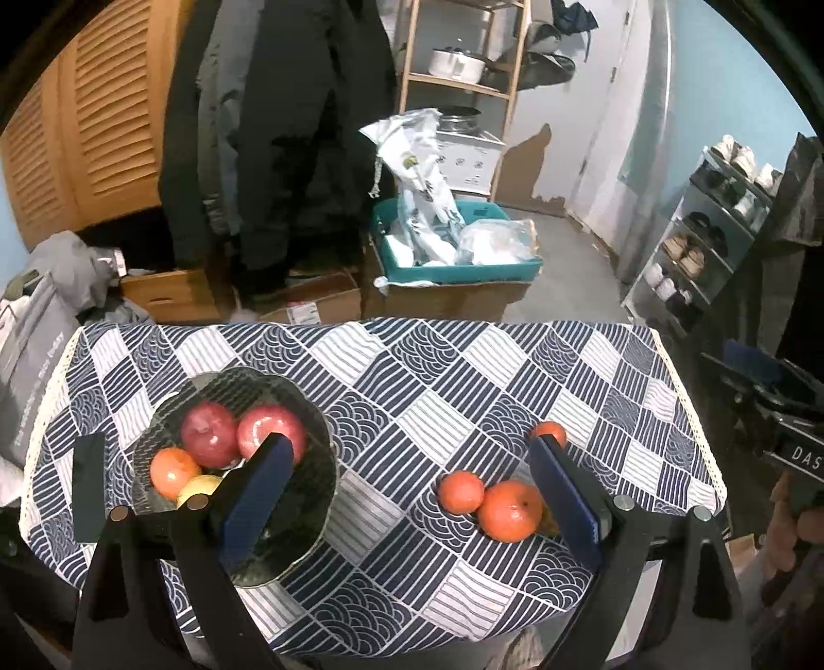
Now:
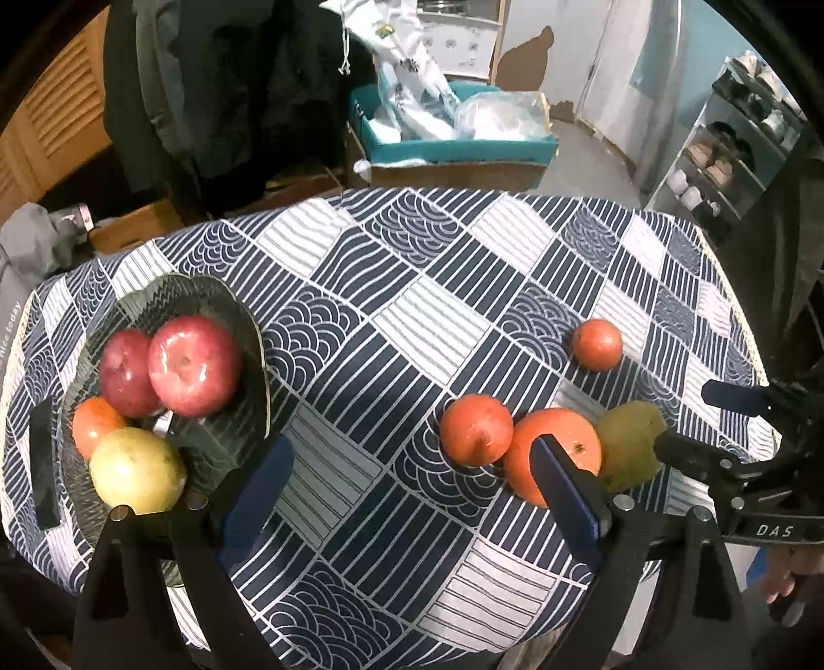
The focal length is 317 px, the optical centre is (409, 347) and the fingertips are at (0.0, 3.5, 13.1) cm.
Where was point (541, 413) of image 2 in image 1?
[505, 483]
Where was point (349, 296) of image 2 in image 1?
[382, 404]
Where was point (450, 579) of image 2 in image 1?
[443, 584]
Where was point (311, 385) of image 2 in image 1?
[356, 460]
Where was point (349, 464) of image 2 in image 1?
[381, 509]
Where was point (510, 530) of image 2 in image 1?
[482, 557]
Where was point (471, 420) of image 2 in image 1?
[457, 487]
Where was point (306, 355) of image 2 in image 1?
[352, 440]
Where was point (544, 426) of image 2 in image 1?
[504, 491]
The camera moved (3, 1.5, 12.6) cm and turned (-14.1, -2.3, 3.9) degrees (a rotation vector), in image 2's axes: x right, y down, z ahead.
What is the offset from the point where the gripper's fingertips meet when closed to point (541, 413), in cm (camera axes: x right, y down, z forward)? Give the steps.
In image 1: (505, 483)
Lens distortion: too large to triangulate
Depth ~ 18.5 cm
Right of the camera ~ 8.3 cm
Down from the camera ~ 4.1 cm
Offset = (right, down, depth) - fingertips = (8.3, 4.1, 18.5) - (0.0, 3.5, 13.1) = (8.3, 0.6, 5.4) cm
Would closing now pinch that exact spot? no
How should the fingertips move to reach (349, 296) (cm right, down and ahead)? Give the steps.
In image 1: (382, 404)
Lens distortion: small
Corrected for the turn = (382, 404) rotated by (14.1, 2.3, -3.9) degrees = (396, 327)
Shift in x = 396 - 349 = 47 px
Pixels from centre = 396 - 409 = -13 px
Depth = (focal length * move right - pixels from centre * move ahead) / shift = (317 * 3 - (-13) * 12.6) / 47 = (951 - (-163.8)) / 47 = 1114.8 / 47 = 23.7 cm
Right of the camera = (x - centre x) * depth / focal length = (349 - 409) * 23.7 / 317 = -4.5 cm
Down from the camera = (y - centre y) * depth / focal length = (296 - 347) * 23.7 / 317 = -3.8 cm
Offset = (right, down, depth) - fingertips = (-4.5, -3.8, 23.7) - (0.0, 3.5, 13.1) = (-4.5, -7.3, 10.6) cm
Would closing now pinch that exact spot? no
